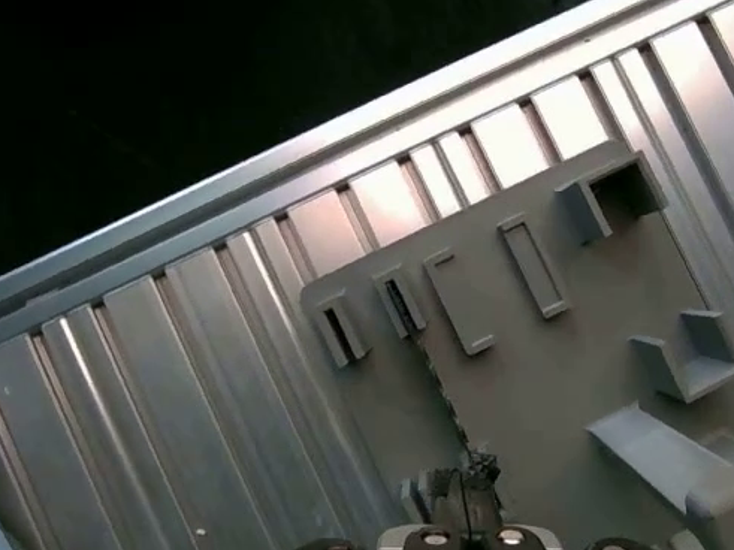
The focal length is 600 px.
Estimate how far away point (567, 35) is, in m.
0.353
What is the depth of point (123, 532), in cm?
33.6
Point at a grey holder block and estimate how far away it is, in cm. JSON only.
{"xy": [683, 377], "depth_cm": 32.2}
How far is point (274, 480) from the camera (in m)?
0.338
